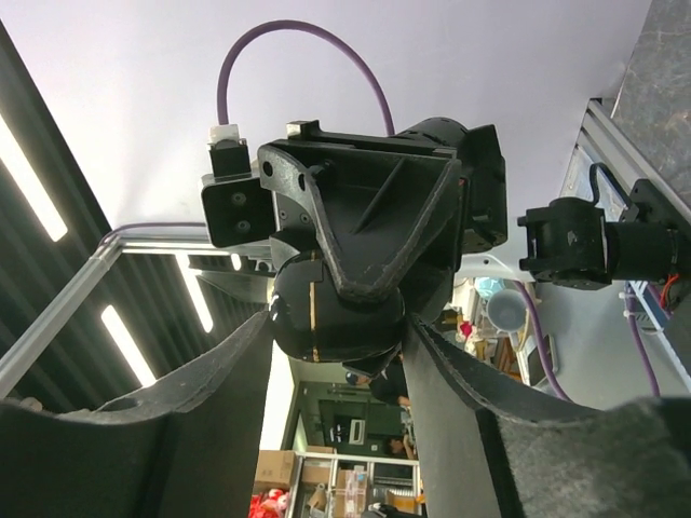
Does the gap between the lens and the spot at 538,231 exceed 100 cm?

No

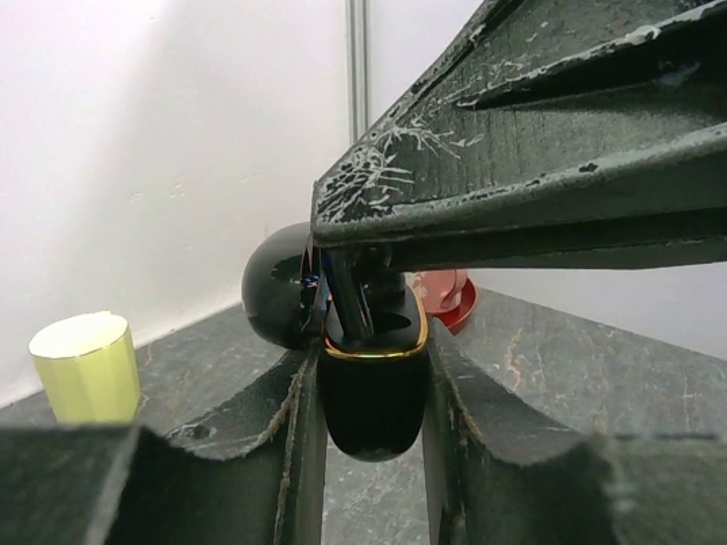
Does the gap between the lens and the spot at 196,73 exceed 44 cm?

Yes

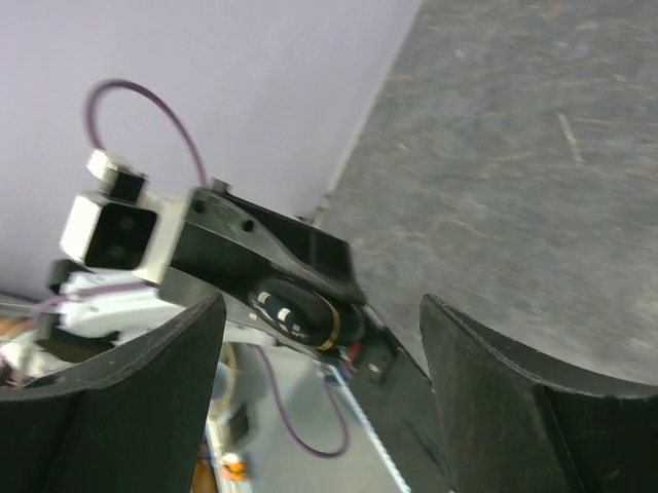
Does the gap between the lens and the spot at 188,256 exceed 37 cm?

No

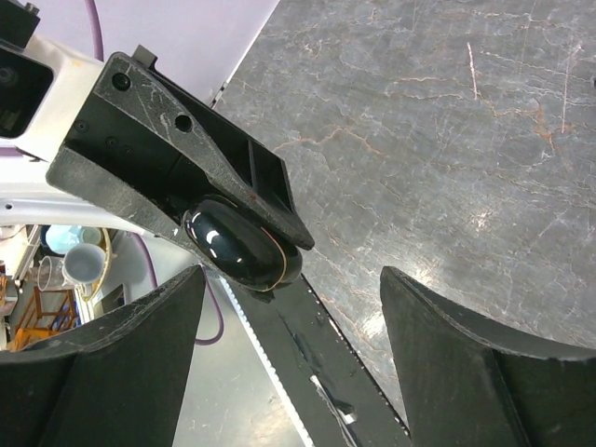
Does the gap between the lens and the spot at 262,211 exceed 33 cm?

No

